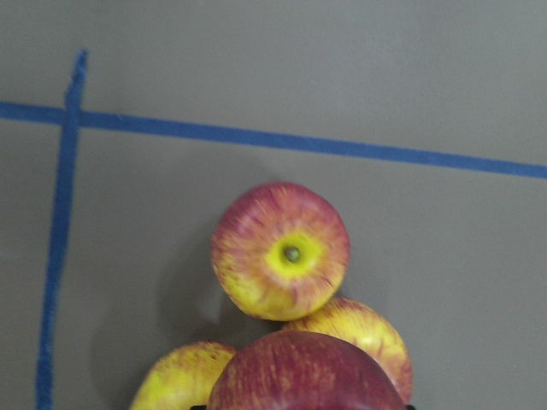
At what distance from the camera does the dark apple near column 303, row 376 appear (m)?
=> About 0.129m.
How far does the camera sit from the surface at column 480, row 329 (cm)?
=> That's 27.8cm.
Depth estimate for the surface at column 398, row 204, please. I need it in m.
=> Roughly 0.263m.
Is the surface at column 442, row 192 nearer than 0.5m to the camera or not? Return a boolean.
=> True
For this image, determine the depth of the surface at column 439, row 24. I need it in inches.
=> It's 10.6in away.
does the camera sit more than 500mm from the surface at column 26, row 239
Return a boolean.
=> False
